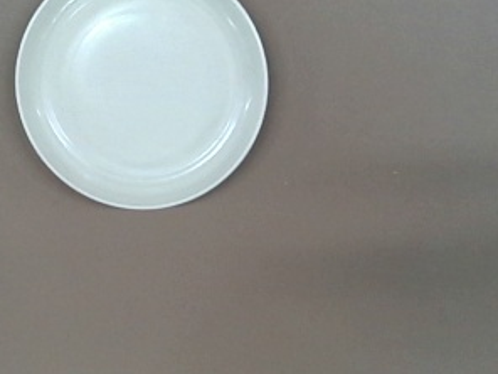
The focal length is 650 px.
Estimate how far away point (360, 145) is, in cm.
54.6
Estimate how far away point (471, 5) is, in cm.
52.1
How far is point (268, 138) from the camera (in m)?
0.545
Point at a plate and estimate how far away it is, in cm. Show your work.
Location: (143, 73)
Opposite edges: (15, 82), (266, 82)
Span in pixels = 266 − 15 = 251 px
Physical span ≈ 19.8 cm
Distance = focal length × physical span ÷ span in pixels = 650 × 19.8 ÷ 251 = 51.3 cm
